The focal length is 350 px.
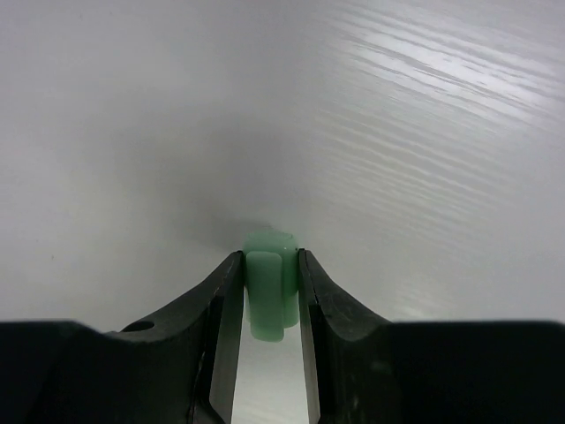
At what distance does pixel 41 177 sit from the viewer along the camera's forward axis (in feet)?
0.57

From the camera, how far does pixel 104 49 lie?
15.4cm

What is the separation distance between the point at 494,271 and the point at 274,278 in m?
0.11

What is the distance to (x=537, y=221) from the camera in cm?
16.2

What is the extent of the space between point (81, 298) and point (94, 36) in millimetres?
134

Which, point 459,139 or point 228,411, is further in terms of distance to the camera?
point 459,139

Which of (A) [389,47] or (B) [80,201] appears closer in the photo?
(A) [389,47]

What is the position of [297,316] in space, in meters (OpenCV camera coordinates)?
(0.006, 0.042, 0.145)

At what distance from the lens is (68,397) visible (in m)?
0.03

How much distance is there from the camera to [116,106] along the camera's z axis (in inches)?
6.33

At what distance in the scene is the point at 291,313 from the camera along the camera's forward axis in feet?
0.47

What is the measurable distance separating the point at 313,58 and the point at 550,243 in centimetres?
14.1

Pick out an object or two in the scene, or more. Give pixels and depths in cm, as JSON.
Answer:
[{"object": "light green pen cap", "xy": [269, 283], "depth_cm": 13.5}]

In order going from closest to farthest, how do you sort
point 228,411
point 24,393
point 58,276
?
1. point 24,393
2. point 228,411
3. point 58,276

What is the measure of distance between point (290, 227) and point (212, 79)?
0.253ft

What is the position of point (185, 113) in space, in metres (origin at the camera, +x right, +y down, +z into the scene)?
(-0.045, -0.046, 0.160)

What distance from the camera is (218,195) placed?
16.9 centimetres

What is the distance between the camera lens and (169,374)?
54 mm
